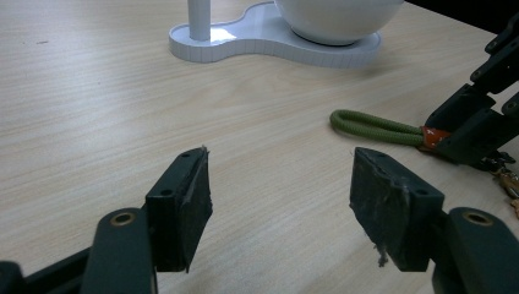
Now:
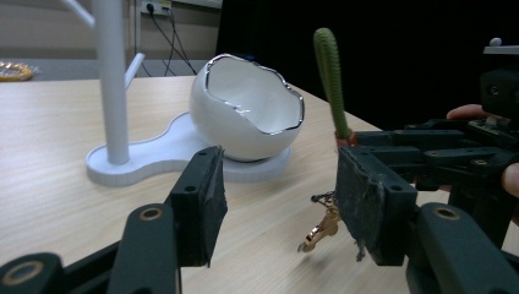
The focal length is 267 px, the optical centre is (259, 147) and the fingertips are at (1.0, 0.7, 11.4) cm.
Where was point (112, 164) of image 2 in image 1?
[195, 40]
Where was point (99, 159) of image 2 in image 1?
[182, 36]
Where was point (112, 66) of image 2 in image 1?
out of view
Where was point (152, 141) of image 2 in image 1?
[230, 25]
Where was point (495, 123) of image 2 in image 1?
out of view
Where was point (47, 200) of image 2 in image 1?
[139, 68]
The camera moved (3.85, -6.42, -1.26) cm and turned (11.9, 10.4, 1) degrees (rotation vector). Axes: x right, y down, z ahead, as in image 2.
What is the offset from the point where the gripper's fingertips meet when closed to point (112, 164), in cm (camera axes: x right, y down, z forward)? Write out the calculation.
In image 1: (195, 40)
Lens distortion: small
Without the rotation = (195, 40) rotated by (-11.9, -10.4, -1) degrees = (145, 97)
Parallax in y = 97 - 164 = -67 px
Pixels from centre = 97 - 147 = -50 px
Depth = (focal length × move down - pixels from centre × move ahead) / parallax = (267 × (-6.42) - (-50) × (-1.26)) / (-67) = (-1714.14 - 63) / (-67) = -1777.14 / (-67) = 26.5 cm
Right of the camera ≈ -14.8 cm
Down from the camera ≈ 1.7 cm
Offset = (right, down, depth) - fingertips = (-14.8, 1.7, 26.5) - (1.0, 0.7, 11.4) = (-15.8, 1.0, 15.1) cm
Would the fingertips close on that exact spot? no
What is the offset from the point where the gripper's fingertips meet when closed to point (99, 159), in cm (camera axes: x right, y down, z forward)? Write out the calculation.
In image 1: (182, 36)
Lens distortion: small
Without the rotation = (182, 36) rotated by (-11.9, -10.4, -1) degrees = (131, 93)
Parallax in y = 93 - 159 = -66 px
Pixels from centre = 93 - 147 = -54 px
Depth = (focal length × move down - pixels from centre × move ahead) / parallax = (267 × (-6.42) - (-54) × (-1.26)) / (-66) = (-1714.14 - 68.04) / (-66) = -1782.18 / (-66) = 27.0 cm
Right of the camera = (x - centre x) × depth / focal length = (99 - 259) × 27.0 / 267 = -16.2 cm
Down from the camera = (y - centre y) × depth / focal length = (159 - 147) × 27.0 / 267 = 1.2 cm
Offset = (right, down, depth) - fingertips = (-16.2, 1.2, 27.0) - (1.0, 0.7, 11.4) = (-17.2, 0.5, 15.6) cm
Would the fingertips close on that exact spot? no
